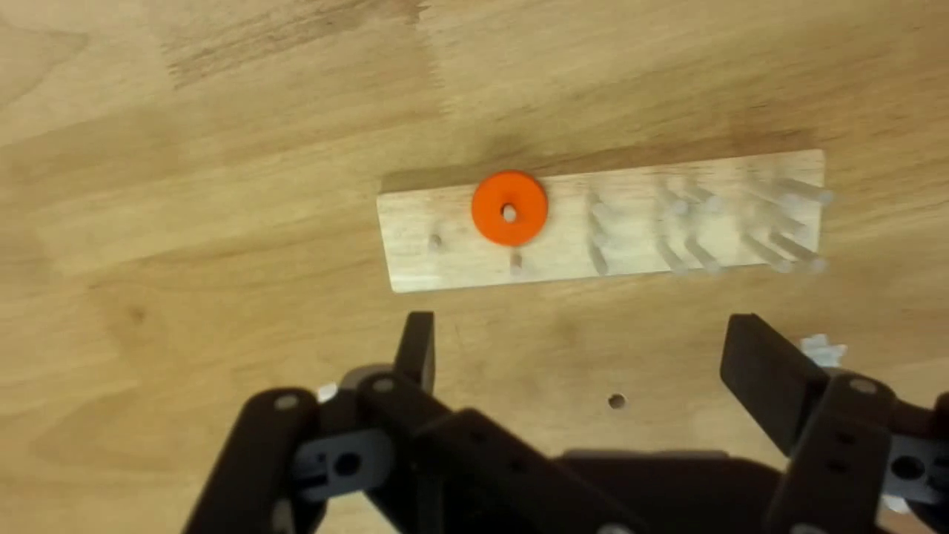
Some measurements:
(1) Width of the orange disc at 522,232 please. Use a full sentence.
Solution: Width-wise, the orange disc at 522,232 comes in at 3.7 centimetres.
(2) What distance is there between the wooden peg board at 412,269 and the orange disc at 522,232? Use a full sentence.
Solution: Measured in 3D, the distance from the wooden peg board at 412,269 to the orange disc at 522,232 is 6.4 centimetres.
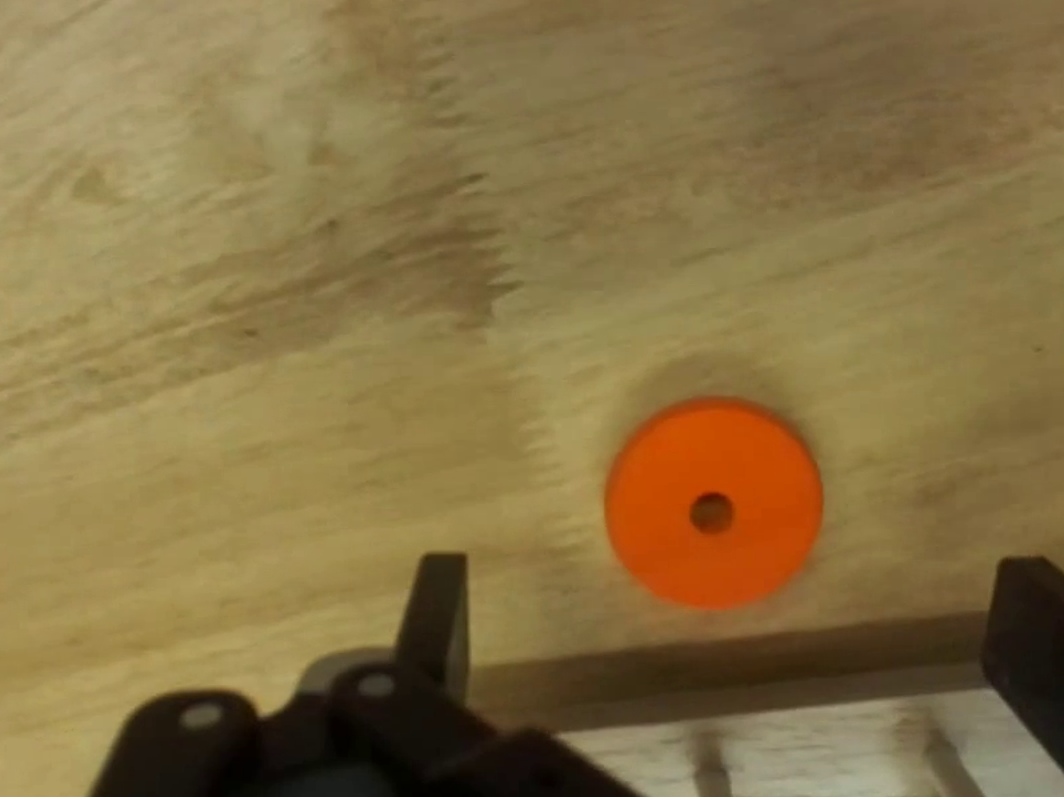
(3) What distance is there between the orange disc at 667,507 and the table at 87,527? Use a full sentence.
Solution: Measured in 3D, the distance from the orange disc at 667,507 to the table at 87,527 is 10.9 centimetres.
